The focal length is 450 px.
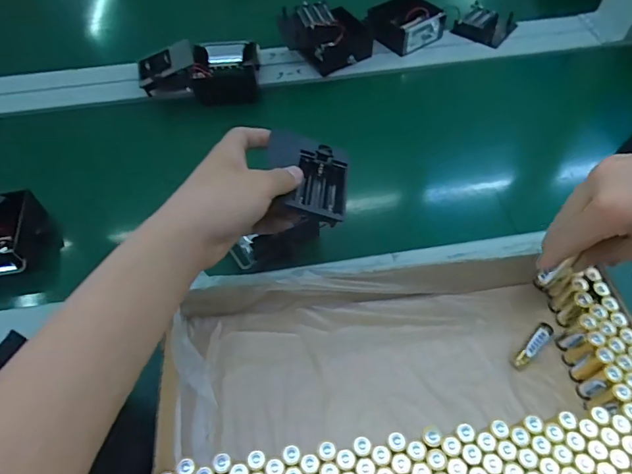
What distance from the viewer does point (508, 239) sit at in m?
0.461

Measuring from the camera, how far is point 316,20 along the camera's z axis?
2.056 ft

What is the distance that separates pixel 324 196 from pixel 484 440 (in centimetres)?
23.2

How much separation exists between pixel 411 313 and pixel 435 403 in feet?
0.256

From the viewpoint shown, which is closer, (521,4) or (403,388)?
(403,388)

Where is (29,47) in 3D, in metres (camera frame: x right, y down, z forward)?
(-0.885, -0.587, 1.385)

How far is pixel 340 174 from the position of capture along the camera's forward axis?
42.8 centimetres

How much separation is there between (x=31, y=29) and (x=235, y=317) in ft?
4.749

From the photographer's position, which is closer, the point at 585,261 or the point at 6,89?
the point at 585,261

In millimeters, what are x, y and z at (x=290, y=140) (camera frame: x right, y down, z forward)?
(-24, -90, 416)

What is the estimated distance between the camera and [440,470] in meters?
0.305

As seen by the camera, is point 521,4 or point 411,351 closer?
point 411,351

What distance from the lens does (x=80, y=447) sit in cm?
25.5

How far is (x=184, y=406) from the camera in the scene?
370mm

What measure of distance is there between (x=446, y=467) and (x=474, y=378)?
0.096 meters

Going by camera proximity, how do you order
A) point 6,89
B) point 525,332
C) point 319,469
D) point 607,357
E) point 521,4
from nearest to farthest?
point 319,469 < point 607,357 < point 525,332 < point 6,89 < point 521,4

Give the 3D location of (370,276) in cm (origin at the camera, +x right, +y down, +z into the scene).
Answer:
(4.7, 3.5, 38.9)

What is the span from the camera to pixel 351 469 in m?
0.306

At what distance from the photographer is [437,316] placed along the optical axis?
1.337 ft

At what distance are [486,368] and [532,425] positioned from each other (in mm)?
68

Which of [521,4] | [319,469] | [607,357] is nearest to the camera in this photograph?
[319,469]

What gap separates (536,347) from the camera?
0.384 meters

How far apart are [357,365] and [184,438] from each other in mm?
152
